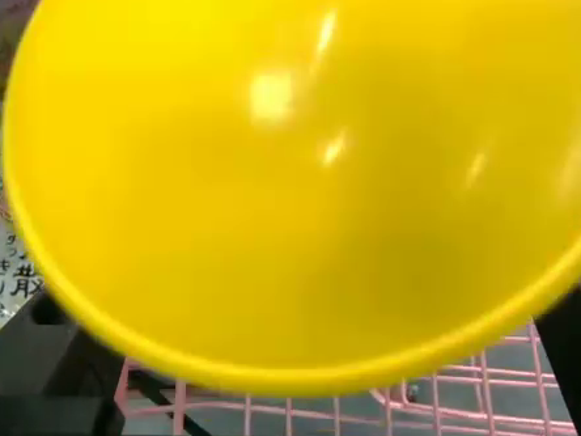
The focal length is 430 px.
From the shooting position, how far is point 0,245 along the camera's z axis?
45.2 centimetres

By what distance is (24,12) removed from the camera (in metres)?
0.287

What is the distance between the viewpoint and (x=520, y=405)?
27.67 inches

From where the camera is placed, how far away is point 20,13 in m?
0.288

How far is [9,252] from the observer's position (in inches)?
17.61
